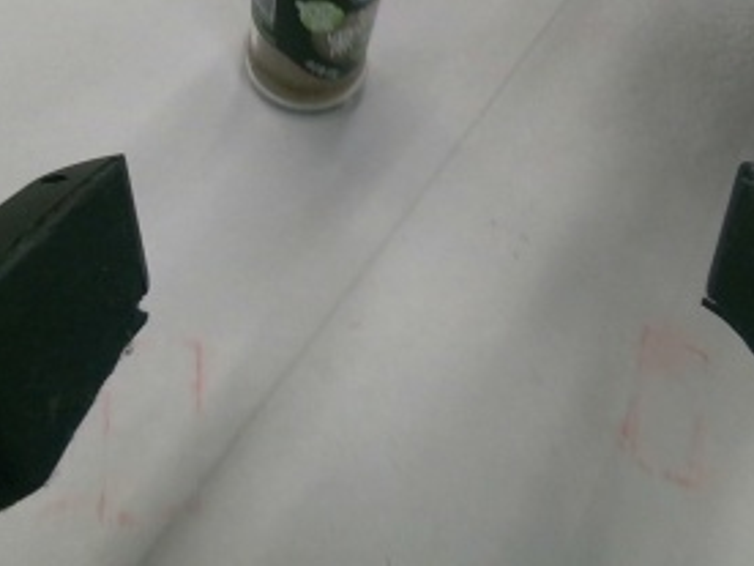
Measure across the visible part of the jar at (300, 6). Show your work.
Real size ≈ 3.4 cm
Edge pixels: (252, 4), (375, 11)
Size in pixels = √((375 - 252)² + (11 - 4)²) = 123 px
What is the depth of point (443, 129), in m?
0.208
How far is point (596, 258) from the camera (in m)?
0.201
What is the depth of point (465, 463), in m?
0.164
